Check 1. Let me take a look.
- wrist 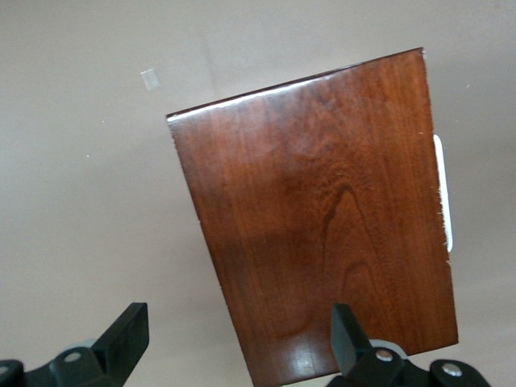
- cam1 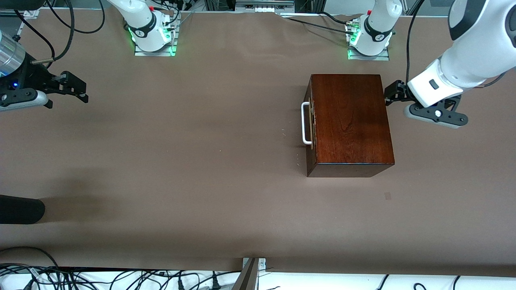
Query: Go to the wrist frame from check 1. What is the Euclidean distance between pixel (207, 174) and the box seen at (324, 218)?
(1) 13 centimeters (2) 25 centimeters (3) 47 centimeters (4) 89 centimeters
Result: (1) 13 centimeters
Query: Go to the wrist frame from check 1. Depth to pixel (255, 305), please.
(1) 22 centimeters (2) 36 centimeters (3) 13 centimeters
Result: (2) 36 centimeters
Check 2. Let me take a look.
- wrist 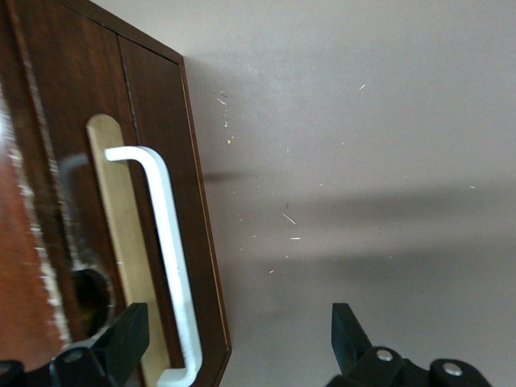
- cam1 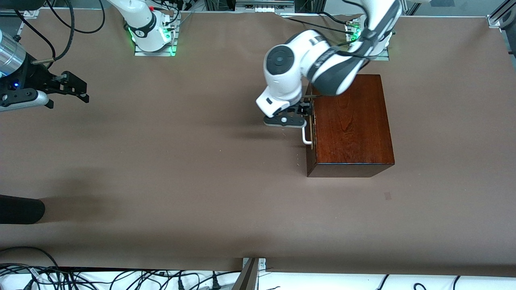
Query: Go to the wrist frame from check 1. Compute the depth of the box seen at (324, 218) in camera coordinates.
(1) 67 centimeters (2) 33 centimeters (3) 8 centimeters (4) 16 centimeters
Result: (2) 33 centimeters
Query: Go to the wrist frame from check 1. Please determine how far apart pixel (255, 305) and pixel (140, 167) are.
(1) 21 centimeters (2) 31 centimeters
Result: (2) 31 centimeters
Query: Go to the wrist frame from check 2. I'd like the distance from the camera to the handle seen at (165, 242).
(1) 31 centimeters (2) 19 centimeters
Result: (2) 19 centimeters
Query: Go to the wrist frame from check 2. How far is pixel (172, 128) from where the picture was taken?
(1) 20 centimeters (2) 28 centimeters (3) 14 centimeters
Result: (2) 28 centimeters
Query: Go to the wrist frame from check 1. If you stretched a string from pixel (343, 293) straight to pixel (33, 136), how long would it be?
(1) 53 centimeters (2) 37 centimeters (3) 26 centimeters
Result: (1) 53 centimeters
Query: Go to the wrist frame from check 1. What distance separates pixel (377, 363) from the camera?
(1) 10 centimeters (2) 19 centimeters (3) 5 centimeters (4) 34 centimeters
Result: (1) 10 centimeters
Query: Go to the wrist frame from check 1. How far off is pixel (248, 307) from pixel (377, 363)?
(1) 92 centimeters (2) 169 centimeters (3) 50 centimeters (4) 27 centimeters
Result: (4) 27 centimeters
